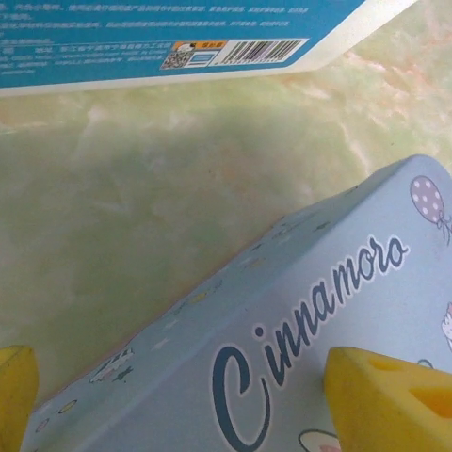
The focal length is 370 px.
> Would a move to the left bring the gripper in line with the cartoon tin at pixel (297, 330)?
no
